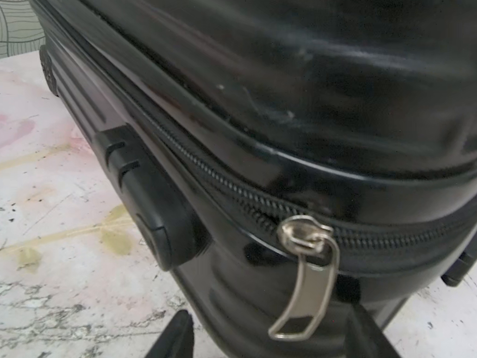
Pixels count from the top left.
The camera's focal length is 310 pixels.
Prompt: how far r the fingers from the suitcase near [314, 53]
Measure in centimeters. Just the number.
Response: 7.6

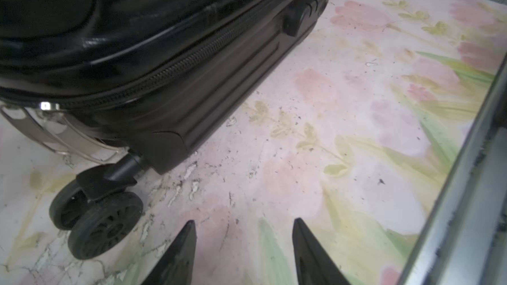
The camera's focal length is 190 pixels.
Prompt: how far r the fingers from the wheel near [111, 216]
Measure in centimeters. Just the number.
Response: 11.7

